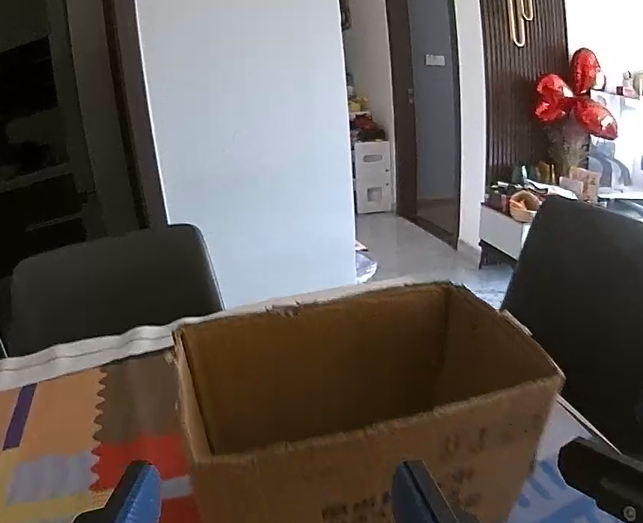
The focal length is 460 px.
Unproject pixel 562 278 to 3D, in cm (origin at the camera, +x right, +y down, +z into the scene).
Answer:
(44.3, 1.3, 76.5)

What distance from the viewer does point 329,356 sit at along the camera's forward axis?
366mm

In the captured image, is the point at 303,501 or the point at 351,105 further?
the point at 351,105

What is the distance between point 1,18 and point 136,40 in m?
2.517

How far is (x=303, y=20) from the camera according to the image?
4.149 feet

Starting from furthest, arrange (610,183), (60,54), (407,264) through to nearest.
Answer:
(610,183) → (407,264) → (60,54)

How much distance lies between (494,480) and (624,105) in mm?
3342

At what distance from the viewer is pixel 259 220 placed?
1431 mm

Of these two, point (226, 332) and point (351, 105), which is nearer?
point (226, 332)

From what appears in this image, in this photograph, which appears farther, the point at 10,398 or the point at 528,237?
the point at 528,237

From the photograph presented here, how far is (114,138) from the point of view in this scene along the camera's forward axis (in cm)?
132.4

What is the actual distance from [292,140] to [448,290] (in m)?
1.095

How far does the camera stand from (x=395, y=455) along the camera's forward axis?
22.9 cm

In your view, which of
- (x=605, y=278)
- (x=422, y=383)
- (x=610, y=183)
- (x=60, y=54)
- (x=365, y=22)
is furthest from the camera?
(x=365, y=22)

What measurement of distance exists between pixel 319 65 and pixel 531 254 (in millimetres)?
866

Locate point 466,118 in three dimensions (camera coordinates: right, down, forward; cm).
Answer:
(86.1, -87.4, 256.7)

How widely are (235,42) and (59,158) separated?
2.381m

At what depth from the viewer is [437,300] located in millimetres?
378

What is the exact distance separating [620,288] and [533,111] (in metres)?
2.124

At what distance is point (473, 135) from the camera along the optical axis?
99.84 inches

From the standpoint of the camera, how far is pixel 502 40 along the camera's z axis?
2222 mm

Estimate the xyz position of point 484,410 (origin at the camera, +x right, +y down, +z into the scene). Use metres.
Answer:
(0.093, 0.079, 0.236)

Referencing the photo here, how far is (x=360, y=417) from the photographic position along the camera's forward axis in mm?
400
